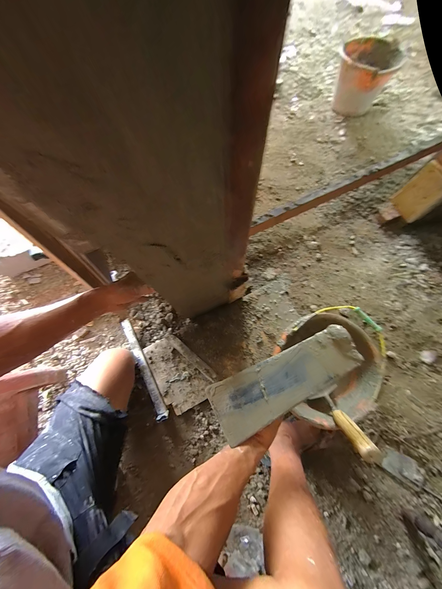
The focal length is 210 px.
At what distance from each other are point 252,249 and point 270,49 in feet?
2.334

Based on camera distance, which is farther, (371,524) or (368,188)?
(368,188)

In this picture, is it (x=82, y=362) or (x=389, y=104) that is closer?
(x=82, y=362)

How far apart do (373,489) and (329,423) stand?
32.5cm

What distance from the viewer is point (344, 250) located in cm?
86.6

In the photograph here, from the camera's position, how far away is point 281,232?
0.867 metres

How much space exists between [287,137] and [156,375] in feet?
4.013

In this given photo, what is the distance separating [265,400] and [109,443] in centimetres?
53.0

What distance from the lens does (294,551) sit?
30.6cm

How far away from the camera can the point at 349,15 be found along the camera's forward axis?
1.279 m

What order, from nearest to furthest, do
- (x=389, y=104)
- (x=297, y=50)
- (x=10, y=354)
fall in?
(x=10, y=354) → (x=389, y=104) → (x=297, y=50)

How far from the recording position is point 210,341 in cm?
71.1

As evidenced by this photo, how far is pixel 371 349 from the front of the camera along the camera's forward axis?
54.8cm

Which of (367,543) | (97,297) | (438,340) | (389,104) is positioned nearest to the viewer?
(97,297)

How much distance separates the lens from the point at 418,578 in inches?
21.37

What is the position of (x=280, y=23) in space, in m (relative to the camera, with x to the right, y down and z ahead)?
(0.040, -0.183, 0.139)

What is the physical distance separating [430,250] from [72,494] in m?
1.311

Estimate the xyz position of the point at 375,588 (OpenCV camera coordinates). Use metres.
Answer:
(0.401, 0.765, 0.537)

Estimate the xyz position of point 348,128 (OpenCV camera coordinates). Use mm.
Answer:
(617, -804, 1002)

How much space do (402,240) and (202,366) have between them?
94.1 cm

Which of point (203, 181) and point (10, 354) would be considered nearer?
point (203, 181)

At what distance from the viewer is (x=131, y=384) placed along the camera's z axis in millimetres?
604

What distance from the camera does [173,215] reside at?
0.804ft
